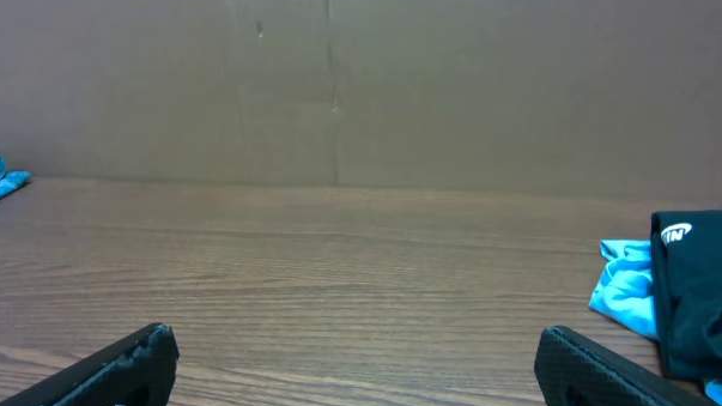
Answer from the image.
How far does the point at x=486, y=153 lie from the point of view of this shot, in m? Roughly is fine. It's 0.59 m away.
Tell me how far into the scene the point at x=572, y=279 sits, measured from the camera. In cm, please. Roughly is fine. 41 cm.
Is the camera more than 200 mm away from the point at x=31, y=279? yep
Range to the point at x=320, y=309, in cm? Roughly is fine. I'd estimate 38 cm.
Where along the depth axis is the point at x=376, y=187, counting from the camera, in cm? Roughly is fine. It's about 64 cm away.
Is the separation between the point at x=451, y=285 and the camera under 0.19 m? nope
